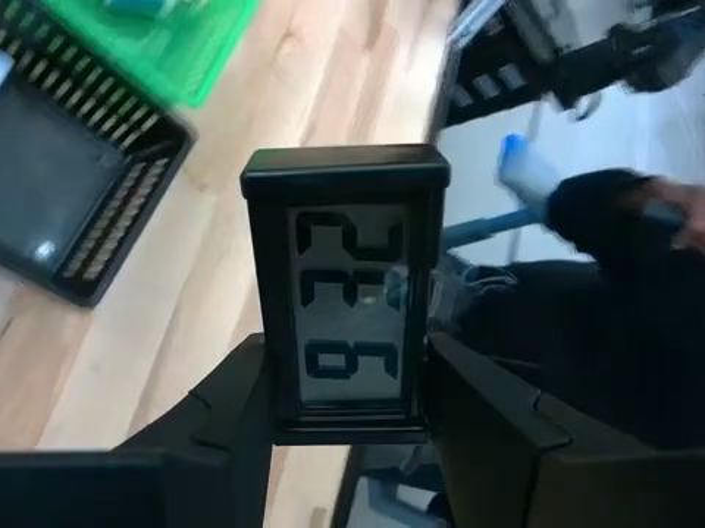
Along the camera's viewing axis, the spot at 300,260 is 0.087 m out.
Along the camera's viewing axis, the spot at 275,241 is 0.084 m out.
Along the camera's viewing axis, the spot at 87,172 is 0.258 m out.
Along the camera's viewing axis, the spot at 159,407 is 0.281 m out.
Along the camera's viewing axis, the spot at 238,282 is 0.328 m out.
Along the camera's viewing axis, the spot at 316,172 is 0.079 m out.
